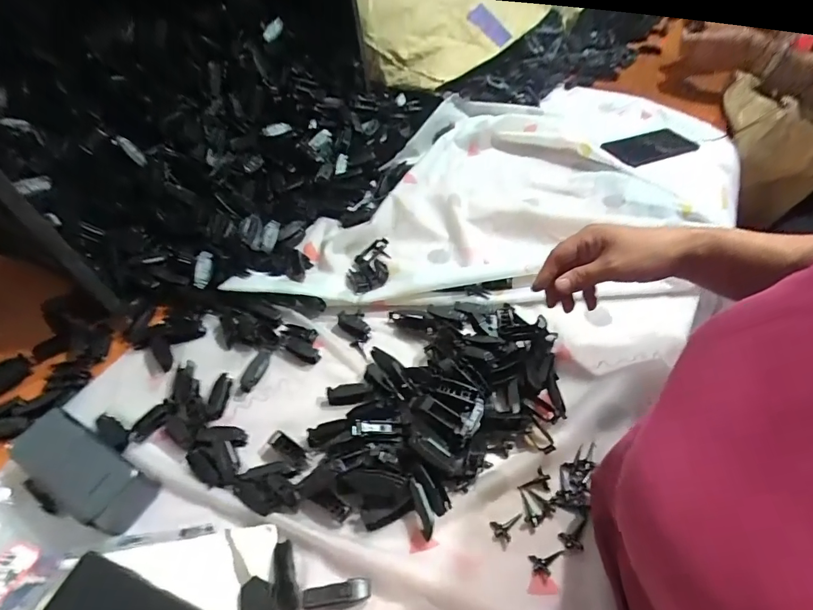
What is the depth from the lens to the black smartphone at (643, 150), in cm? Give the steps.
Edges: (600, 147), (699, 146)
Real span across the line of sight: about 16.6 cm
Span in the image = sqrt((699 - 600)^2 + (147 - 146)^2) = 99 px
Focal length: about 420 px
Distance = focal length * real span / span in the image = 420 * 16.6 / 99 = 70.4 cm
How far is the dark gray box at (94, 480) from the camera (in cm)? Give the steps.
Edges: (25, 430), (138, 518)
Real span across the line of sight: about 13.5 cm
Span in the image = sqrt((138 - 25)^2 + (518 - 430)^2) = 143 px
Distance = focal length * real span / span in the image = 420 * 13.5 / 143 = 39.7 cm
